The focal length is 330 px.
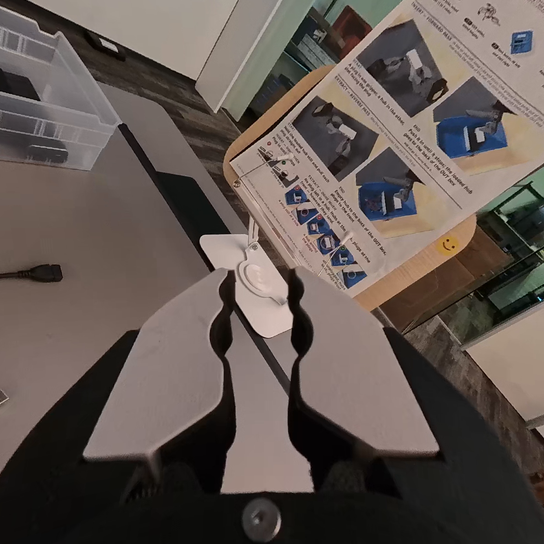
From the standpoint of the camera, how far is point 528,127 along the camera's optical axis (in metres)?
0.393

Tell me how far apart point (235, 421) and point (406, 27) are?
0.552 m

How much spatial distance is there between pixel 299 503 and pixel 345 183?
46.1 centimetres

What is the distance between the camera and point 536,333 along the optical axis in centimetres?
328.5

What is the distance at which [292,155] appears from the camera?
500 mm

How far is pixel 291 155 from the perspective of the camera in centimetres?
50.0

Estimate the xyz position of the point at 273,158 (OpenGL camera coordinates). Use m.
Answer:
(0.001, 0.167, -0.505)

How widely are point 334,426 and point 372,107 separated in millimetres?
491

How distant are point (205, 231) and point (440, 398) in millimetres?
588

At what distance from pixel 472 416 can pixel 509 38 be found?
51.7cm

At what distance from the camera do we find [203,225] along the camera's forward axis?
2.098 ft

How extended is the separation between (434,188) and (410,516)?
1.453 feet

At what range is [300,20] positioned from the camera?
124.10 inches

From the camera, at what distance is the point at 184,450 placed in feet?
0.210

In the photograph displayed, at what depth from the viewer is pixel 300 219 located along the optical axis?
0.483 metres

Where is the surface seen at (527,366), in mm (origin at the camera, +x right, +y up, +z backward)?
(2603, -986, -3350)

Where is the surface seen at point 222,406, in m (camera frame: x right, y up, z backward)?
(-0.011, -0.030, -0.071)

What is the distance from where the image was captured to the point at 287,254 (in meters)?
0.466
